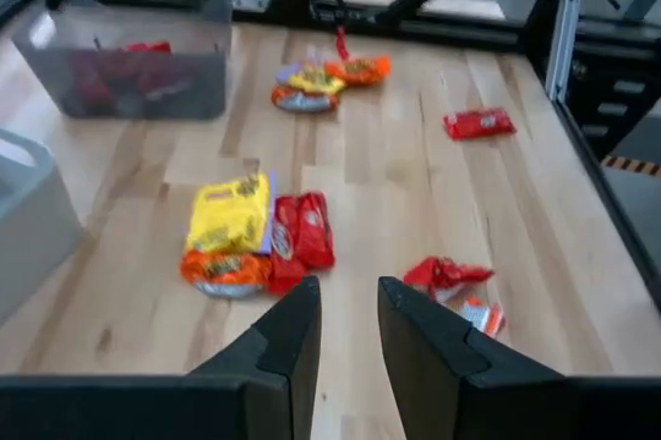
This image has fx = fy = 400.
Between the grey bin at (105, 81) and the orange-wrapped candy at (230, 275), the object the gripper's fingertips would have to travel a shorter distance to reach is the orange-wrapped candy.
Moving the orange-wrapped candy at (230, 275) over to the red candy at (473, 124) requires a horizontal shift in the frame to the right.
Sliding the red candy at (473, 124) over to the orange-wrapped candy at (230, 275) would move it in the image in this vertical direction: down.
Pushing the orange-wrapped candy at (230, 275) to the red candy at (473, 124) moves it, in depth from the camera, farther
